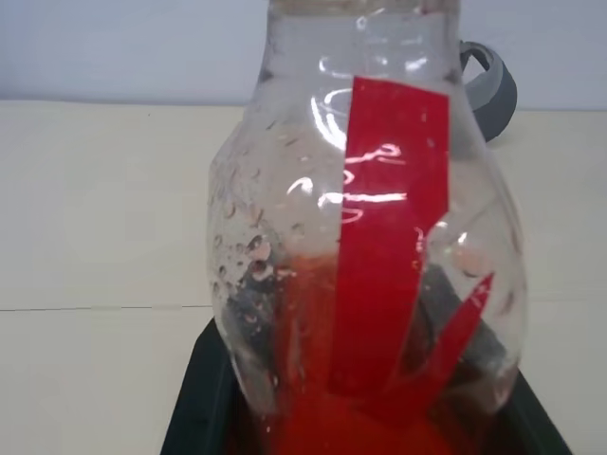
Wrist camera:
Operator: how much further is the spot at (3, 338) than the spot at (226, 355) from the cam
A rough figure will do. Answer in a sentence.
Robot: Measured from the camera, the spot at (3, 338) sits behind the spot at (226, 355) by 0.13 m.
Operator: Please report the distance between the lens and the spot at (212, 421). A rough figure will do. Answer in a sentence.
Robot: The distance between the camera and the spot at (212, 421) comes out to 0.06 m.
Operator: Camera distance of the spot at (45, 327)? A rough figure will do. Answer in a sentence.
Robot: The camera is separated from the spot at (45, 327) by 0.20 m.
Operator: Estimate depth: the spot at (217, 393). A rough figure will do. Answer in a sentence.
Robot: Measured from the camera, the spot at (217, 393) is 0.06 m away.
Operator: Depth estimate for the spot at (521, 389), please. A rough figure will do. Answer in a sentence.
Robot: The spot at (521, 389) has a depth from the camera of 0.07 m.
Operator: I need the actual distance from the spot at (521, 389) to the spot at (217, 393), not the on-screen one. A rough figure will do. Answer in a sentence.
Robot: The Euclidean distance from the spot at (521, 389) to the spot at (217, 393) measures 0.06 m.
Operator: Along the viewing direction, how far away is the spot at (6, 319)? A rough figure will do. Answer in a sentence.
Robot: The z-distance from the camera to the spot at (6, 319) is 0.21 m.
